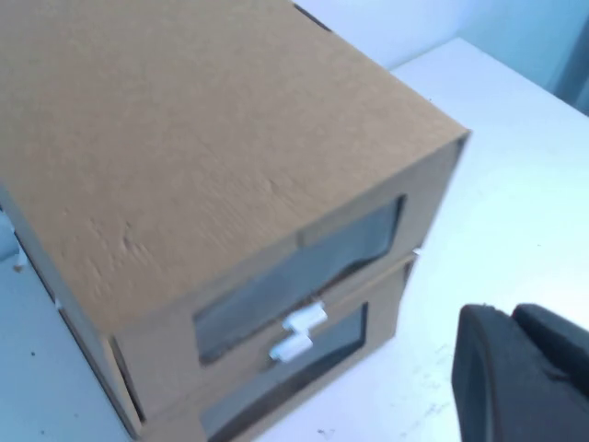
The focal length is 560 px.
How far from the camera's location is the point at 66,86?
1.287 feet

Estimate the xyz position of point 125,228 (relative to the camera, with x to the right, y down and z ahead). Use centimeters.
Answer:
(-9.3, 0.1, 31.7)

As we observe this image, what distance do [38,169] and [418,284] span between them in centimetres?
45.2

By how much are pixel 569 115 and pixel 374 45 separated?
0.314 meters

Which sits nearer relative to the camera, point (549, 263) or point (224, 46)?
point (224, 46)

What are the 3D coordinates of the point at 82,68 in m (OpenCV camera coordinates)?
(-0.149, -0.113, 0.404)

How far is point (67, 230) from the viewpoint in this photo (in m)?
0.314

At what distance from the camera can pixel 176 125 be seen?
376 mm

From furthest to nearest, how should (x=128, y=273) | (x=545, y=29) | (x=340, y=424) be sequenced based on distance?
1. (x=545, y=29)
2. (x=340, y=424)
3. (x=128, y=273)

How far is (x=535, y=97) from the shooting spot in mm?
881

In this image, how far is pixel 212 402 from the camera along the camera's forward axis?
41.7cm

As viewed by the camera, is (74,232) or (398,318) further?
(398,318)

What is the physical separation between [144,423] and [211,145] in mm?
190

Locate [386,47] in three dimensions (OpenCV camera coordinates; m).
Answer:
(0.152, -0.285, 0.896)

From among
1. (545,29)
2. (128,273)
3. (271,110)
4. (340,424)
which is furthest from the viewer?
(545,29)

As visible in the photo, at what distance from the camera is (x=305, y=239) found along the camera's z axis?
33.4 cm

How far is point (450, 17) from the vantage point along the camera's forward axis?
0.940 meters

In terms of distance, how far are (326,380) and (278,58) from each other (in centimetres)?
32.1

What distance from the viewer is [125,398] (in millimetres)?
335

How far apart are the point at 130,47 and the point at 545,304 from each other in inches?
20.38

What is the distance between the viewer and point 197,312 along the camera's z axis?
32.2cm

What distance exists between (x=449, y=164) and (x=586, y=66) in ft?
3.802

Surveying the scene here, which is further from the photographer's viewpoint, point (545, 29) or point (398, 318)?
point (545, 29)
